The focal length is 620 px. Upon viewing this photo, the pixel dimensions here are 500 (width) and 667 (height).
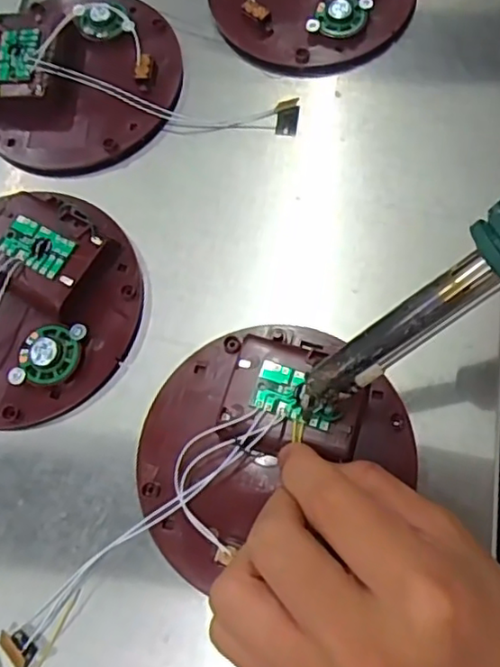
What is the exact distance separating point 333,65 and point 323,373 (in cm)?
20.3

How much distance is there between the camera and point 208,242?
12.82 inches

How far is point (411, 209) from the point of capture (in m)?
0.315

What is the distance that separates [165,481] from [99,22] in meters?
0.264

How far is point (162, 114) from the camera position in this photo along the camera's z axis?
0.345 metres

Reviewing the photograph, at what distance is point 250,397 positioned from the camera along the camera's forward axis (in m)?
0.272

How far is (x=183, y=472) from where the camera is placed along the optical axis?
0.275m

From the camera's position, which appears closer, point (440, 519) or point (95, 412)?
point (440, 519)

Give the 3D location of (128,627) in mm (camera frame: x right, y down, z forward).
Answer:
(-51, 125, 276)

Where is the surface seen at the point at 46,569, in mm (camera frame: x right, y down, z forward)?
(-91, 105, 292)

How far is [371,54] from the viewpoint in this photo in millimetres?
349

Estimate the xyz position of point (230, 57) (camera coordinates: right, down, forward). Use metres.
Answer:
(-0.012, -0.161, 0.357)

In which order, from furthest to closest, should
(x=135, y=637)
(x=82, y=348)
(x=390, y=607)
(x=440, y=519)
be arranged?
(x=82, y=348) > (x=135, y=637) > (x=440, y=519) > (x=390, y=607)

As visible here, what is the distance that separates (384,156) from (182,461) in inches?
7.41

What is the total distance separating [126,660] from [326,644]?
11.6cm

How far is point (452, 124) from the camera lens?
0.334m

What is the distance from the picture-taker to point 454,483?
0.382 m

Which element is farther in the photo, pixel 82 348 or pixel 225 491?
pixel 82 348

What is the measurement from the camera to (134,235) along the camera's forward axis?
1.080 feet

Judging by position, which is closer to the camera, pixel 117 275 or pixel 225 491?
pixel 225 491

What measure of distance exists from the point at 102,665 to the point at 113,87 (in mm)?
287

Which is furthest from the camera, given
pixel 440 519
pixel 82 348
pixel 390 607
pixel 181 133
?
pixel 181 133

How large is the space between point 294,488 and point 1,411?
0.152 m
